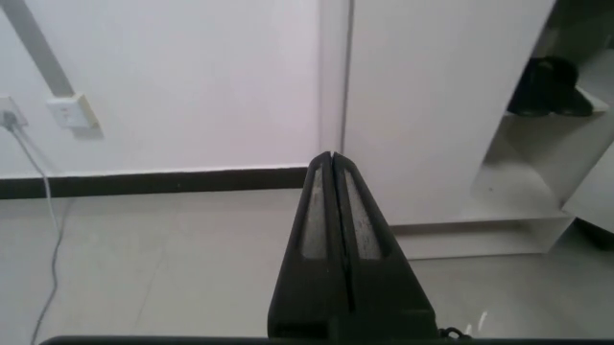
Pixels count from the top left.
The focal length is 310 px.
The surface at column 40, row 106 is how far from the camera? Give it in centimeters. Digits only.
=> 64.8
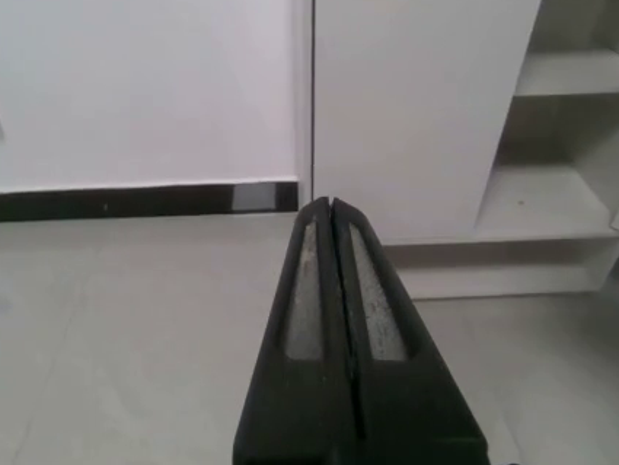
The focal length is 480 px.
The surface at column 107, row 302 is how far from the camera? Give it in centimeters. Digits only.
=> 74.2
